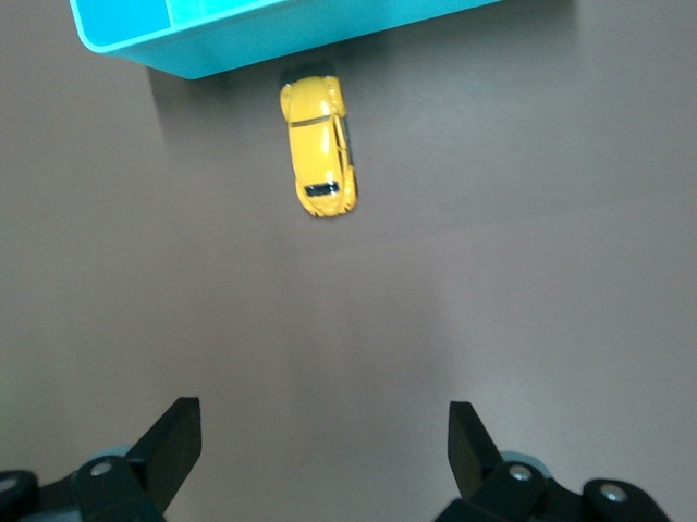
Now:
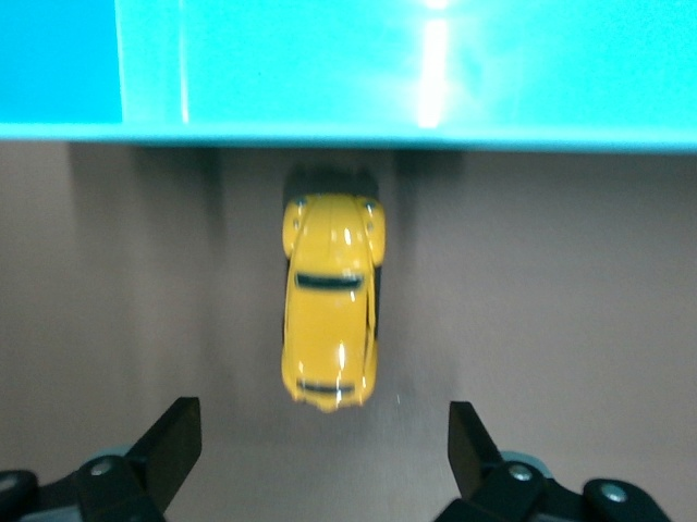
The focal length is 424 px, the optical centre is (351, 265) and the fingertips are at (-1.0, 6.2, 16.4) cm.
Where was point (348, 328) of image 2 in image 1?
[326, 145]
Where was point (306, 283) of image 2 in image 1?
[297, 124]
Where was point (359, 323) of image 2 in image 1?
[332, 141]
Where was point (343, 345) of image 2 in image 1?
[325, 159]
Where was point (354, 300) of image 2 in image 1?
[326, 128]
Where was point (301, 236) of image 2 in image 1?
[290, 102]
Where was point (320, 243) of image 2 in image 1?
[302, 102]
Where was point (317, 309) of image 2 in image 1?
[305, 137]
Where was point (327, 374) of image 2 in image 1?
[319, 179]
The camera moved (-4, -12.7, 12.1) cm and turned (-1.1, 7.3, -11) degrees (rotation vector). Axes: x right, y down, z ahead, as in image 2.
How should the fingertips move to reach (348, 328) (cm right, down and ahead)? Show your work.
In image 1: (326, 145)
Lens distortion: small
Corrected for the turn = (326, 145) rotated by (1.1, -7.3, 11) degrees = (296, 127)
Parallax in y = 127 - 328 = -201 px
Pixels from centre = 127 - 265 = -138 px
Depth = (focal length · move down - pixels from centre · move ahead) / parallax = (424 · (-12.7) - (-138) · 12.1) / (-201) = (-5384.8 - (-1669.8)) / (-201) = -3715 / (-201) = 18.5 cm
Right of the camera = (x - centre x) · depth / focal length = (348 - 351) · 18.5 / 424 = -0.1 cm
Down from the camera = (y - centre y) · depth / focal length = (328 - 265) · 18.5 / 424 = 2.7 cm
Offset = (right, down, depth) - fingertips = (-0.1, 2.7, 18.5) - (-1.0, 6.2, 16.4) = (0.9, -3.5, 2.1) cm
Between the fingers? no
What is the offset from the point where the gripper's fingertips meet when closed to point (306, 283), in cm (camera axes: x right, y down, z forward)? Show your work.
In image 1: (297, 124)
Lens distortion: small
Corrected for the turn = (297, 124) rotated by (1.1, -7.3, 11) degrees = (271, 99)
Parallax in y = 99 - 283 = -184 px
Pixels from centre = 99 - 265 = -166 px
Depth = (focal length · move down - pixels from centre · move ahead) / parallax = (424 · (-12.7) - (-166) · 12.1) / (-184) = (-5384.8 - (-2008.6)) / (-184) = -3376.2 / (-184) = 18.3 cm
Right of the camera = (x - centre x) · depth / focal length = (306 - 351) · 18.3 / 424 = -1.9 cm
Down from the camera = (y - centre y) · depth / focal length = (283 - 265) · 18.3 / 424 = 0.8 cm
Offset = (right, down, depth) - fingertips = (-1.9, 0.8, 18.3) - (-1.0, 6.2, 16.4) = (-0.9, -5.4, 1.9) cm
Between the fingers? no
